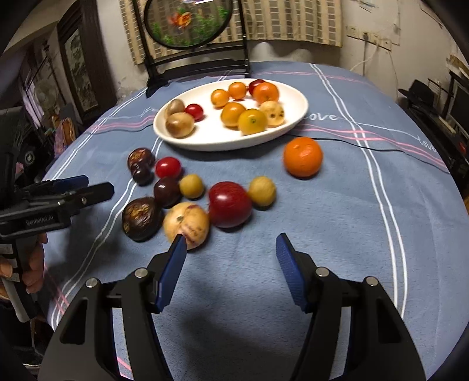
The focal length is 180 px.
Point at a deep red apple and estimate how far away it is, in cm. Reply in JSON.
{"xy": [230, 207], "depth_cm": 14.2}
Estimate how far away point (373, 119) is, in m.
0.24
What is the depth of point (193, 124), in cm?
25.9
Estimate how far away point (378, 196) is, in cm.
15.2
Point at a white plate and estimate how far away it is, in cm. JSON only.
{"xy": [210, 135], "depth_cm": 25.4}
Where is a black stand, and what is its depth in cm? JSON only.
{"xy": [157, 80], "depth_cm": 52.4}
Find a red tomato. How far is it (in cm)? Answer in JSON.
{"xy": [168, 167], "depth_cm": 19.7}
